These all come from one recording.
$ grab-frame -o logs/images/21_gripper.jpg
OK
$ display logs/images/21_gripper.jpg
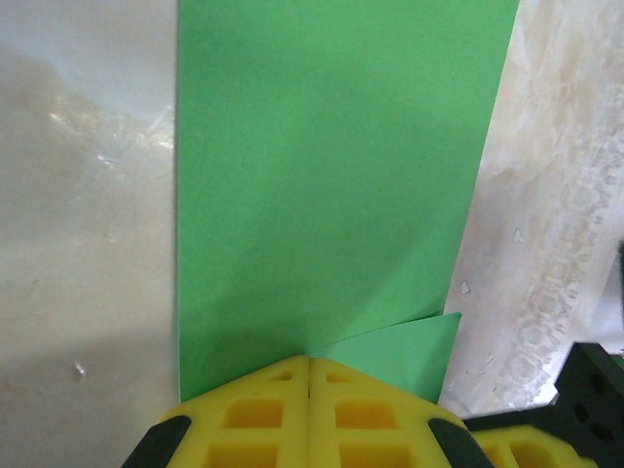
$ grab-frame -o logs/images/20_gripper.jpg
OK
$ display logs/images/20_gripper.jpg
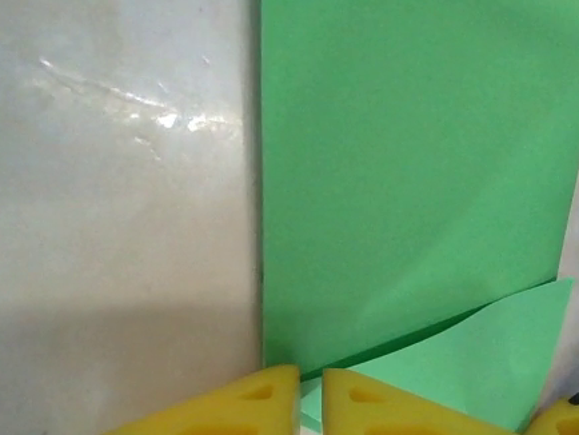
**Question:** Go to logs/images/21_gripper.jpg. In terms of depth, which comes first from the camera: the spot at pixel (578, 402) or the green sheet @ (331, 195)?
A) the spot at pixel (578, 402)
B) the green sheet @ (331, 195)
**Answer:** B

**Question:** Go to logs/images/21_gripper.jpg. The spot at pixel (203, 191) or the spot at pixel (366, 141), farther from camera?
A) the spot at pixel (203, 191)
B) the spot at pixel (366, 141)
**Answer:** B

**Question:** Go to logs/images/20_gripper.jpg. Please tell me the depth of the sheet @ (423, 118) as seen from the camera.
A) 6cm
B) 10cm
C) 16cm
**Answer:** B

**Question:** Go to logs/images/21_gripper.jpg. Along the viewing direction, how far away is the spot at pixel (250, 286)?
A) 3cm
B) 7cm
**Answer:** B

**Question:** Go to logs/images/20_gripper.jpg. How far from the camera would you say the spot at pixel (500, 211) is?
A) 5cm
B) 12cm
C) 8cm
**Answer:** B

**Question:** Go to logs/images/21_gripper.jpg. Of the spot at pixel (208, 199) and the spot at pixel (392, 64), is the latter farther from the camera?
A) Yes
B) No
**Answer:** A

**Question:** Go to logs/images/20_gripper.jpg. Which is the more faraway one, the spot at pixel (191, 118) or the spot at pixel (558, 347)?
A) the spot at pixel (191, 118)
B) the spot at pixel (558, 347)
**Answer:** B

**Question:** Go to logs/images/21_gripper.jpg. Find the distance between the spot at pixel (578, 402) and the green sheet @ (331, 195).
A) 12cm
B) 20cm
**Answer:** A

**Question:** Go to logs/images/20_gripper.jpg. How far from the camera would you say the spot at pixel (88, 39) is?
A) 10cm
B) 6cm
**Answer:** B

